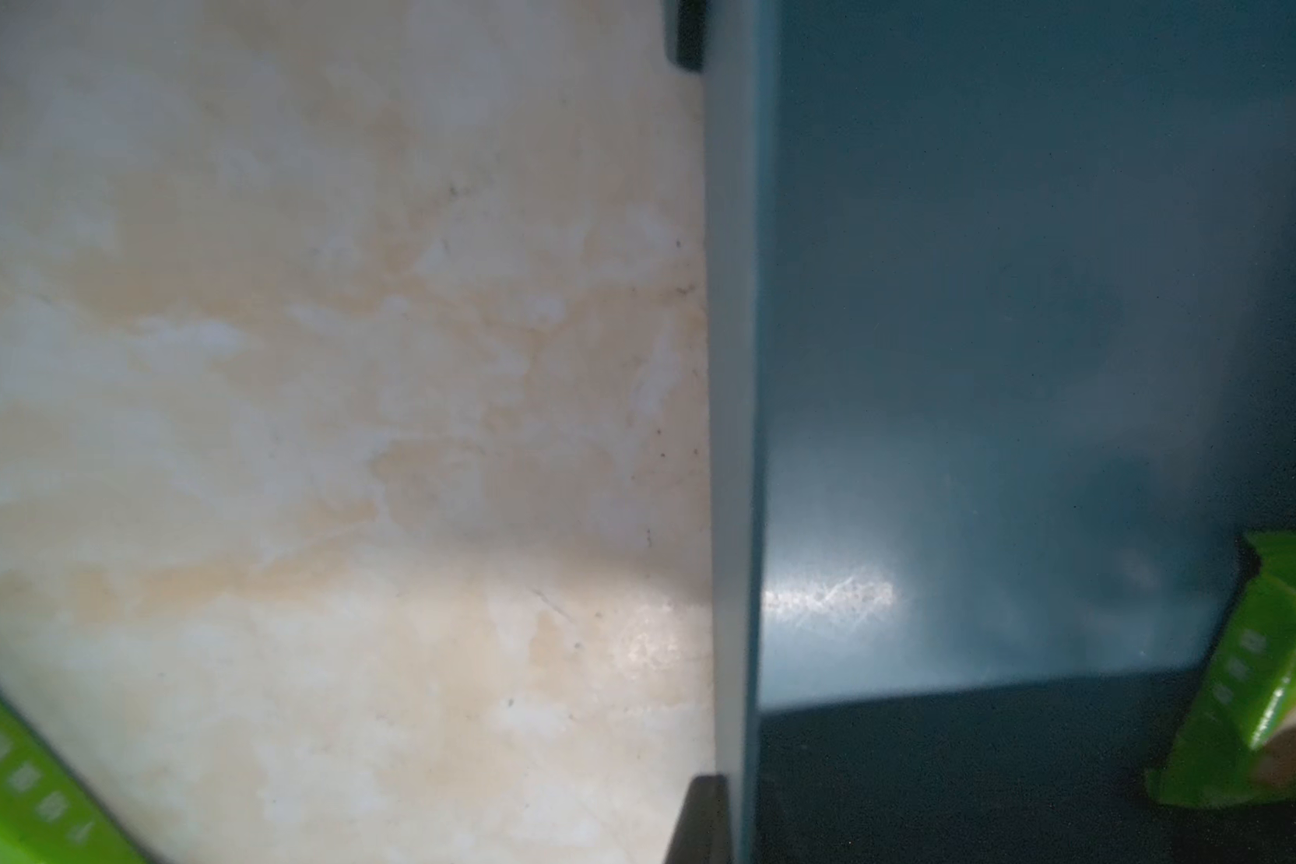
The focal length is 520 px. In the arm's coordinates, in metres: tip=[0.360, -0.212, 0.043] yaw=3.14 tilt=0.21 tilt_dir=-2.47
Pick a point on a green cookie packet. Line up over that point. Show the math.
Green cookie packet: pixel (1273, 692)
Going straight down, the gripper lands at: (686, 660)
Gap right in the image ≈ 0.134 m
Gap up in the image ≈ -0.006 m
Image right, in the arm's axes = (cos(yaw), sin(yaw)) = (cos(3.14), sin(3.14)) = (-1.000, 0.002)
Image up, in the arm's axes = (-sin(yaw), cos(yaw)) = (-0.002, -1.000)
Move = gap right * image right + gap up * image up = 0.134 * (-1.000, 0.002) + (-0.006) * (-0.002, -1.000) = (-0.134, 0.006) m
Goal = tip + move = (0.360, -0.212) + (-0.134, 0.006) = (0.226, -0.206) m
Length of the move = sqrt((-0.134)^2 + 0.006^2) = 0.134 m
Lined up before moving (within 0.02 m)? 0.134 >= 0.02, so no
